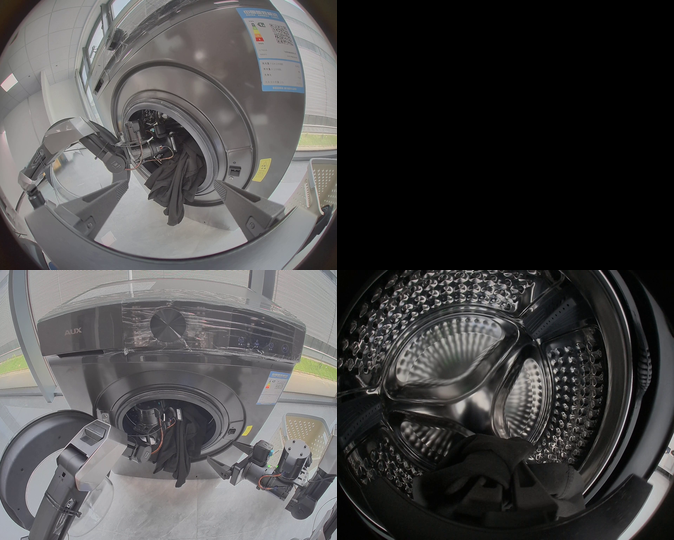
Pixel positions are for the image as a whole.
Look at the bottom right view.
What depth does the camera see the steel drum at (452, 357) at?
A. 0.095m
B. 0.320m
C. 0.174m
C
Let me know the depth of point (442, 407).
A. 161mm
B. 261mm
A
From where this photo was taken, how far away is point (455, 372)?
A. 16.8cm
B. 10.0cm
A
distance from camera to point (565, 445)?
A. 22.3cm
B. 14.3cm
A
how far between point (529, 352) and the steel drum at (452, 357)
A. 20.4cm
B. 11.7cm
A
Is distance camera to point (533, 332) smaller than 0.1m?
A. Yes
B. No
B
